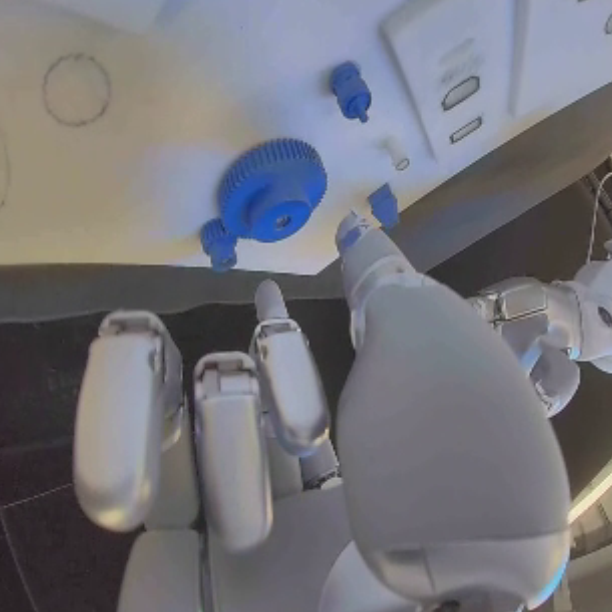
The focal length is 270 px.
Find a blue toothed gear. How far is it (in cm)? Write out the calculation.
Location: (275, 187)
Edge pixels: (230, 232), (313, 148)
Apparent span = √((313 − 230)² + (232 − 148)²) = 118 px
True span ≈ 5.7 cm
Depth = focal length × true span ÷ apparent span = 270 × 5.7 ÷ 118 = 13.0 cm
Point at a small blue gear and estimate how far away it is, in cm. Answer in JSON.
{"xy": [217, 241], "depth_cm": 14.1}
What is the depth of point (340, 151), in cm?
14.4
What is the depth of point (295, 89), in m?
0.094
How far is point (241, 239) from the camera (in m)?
0.182
